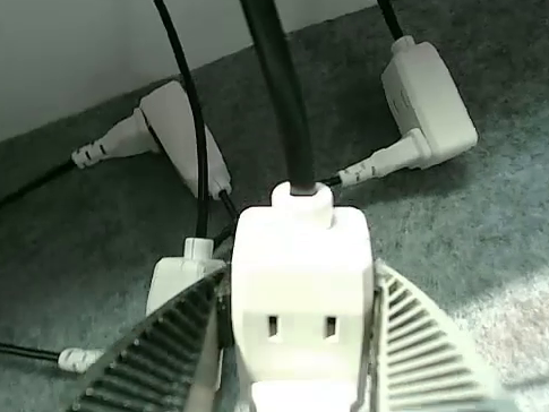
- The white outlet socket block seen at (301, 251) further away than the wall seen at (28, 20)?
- no
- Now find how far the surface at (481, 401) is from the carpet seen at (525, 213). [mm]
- Straight line: 156 millimeters.
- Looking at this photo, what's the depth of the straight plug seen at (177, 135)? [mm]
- About 223 millimeters from the camera.
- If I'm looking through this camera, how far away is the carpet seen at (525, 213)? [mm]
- About 219 millimeters.
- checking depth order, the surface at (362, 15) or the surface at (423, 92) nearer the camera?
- The surface at (423, 92), it seems.
